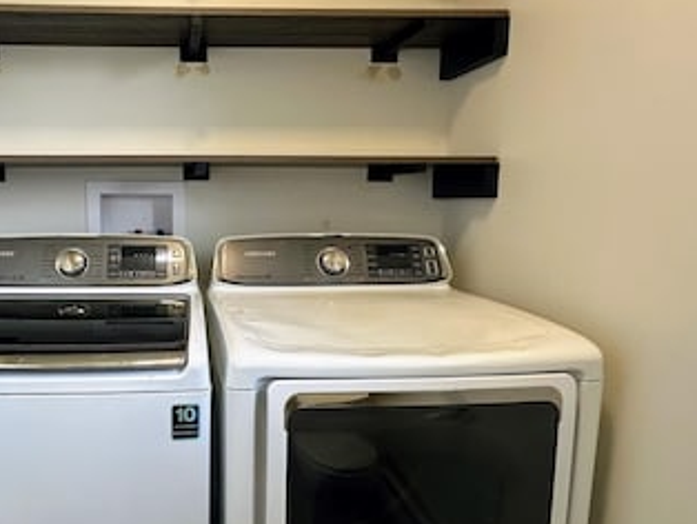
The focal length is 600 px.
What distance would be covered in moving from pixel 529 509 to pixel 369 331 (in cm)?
43

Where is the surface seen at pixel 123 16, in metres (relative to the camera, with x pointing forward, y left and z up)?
(1.47, 0.57, 0.61)

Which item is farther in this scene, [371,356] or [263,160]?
[263,160]

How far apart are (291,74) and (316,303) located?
786 mm

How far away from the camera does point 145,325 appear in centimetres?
117

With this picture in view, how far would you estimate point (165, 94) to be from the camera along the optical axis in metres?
1.77

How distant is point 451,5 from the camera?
78.5 inches

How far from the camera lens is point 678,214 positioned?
3.77ft

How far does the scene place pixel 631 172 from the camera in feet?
4.10

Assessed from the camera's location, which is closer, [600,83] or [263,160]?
[600,83]

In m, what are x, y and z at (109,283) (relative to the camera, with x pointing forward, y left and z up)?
(1.49, 0.63, -0.06)

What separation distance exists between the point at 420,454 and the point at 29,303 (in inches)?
37.0

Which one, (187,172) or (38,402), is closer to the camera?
(38,402)

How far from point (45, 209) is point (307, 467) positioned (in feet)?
3.92

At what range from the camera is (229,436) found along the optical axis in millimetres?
1004

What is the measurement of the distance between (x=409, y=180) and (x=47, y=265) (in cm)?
114

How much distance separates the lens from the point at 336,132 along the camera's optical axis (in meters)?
1.95

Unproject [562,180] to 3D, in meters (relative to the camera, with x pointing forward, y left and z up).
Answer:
(1.45, -0.43, 0.16)

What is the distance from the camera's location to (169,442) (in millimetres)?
972

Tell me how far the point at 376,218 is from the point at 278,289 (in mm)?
519

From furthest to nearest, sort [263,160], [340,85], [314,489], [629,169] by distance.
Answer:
[340,85] > [263,160] > [629,169] > [314,489]

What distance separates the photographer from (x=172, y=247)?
5.13ft

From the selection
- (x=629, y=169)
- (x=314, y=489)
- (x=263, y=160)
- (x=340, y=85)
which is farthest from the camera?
(x=340, y=85)
